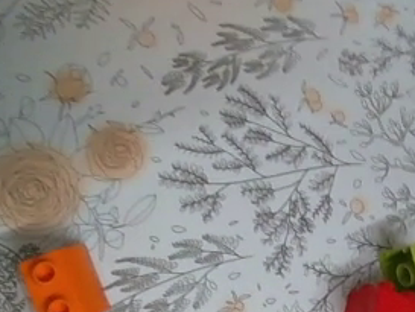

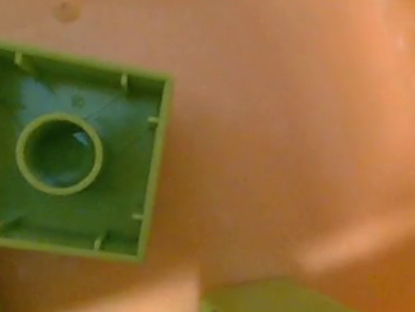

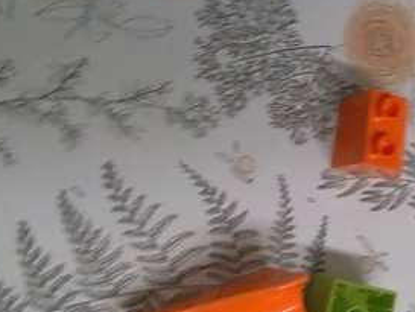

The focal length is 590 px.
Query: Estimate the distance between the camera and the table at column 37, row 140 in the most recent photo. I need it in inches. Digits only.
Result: 9.1
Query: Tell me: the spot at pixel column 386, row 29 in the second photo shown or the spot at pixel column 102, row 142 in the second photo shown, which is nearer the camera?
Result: spot at pixel column 102, row 142 in the second photo shown
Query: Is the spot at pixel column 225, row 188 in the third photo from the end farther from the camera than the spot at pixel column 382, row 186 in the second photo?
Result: yes
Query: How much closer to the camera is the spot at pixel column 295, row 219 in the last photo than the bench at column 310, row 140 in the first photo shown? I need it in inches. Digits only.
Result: 3.3
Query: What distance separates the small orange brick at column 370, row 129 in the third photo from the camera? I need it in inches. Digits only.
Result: 9.4
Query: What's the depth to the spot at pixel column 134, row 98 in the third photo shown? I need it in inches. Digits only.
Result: 9.5
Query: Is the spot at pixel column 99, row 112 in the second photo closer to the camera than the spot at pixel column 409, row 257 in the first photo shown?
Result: yes
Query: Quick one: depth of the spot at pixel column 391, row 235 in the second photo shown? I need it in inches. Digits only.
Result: 5.0
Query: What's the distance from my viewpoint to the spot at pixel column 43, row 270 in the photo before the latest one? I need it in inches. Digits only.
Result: 4.7
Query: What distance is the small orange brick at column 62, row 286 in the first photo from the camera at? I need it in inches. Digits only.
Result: 9.7
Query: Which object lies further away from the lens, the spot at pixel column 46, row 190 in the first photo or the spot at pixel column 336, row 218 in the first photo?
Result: spot at pixel column 336, row 218 in the first photo
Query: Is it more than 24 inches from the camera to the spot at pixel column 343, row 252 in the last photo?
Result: no
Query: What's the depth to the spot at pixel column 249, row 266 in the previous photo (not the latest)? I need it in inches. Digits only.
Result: 4.8
